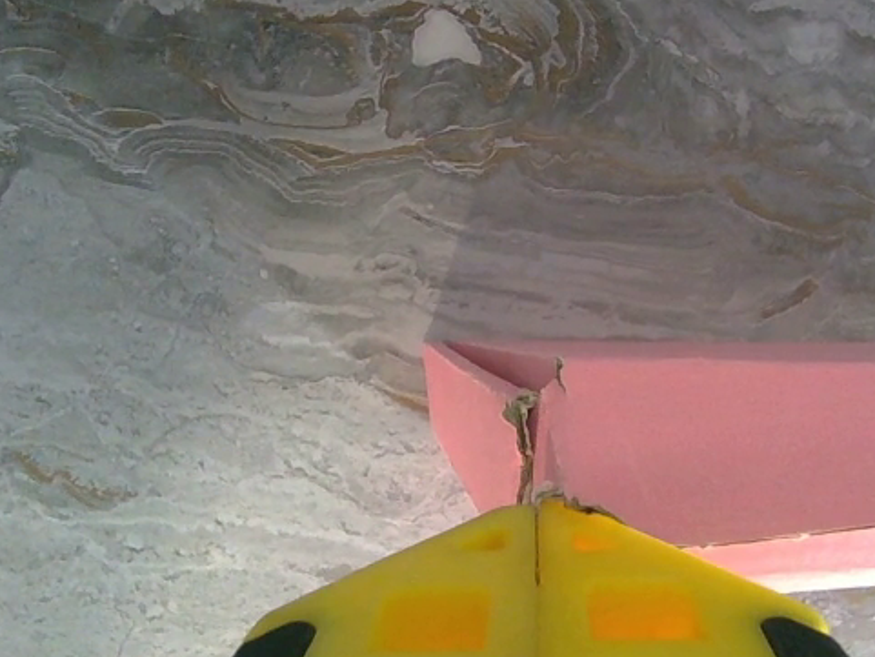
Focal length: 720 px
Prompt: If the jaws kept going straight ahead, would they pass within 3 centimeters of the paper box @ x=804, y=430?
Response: No.

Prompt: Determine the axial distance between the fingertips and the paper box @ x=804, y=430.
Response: Approximately 2.1 centimeters.

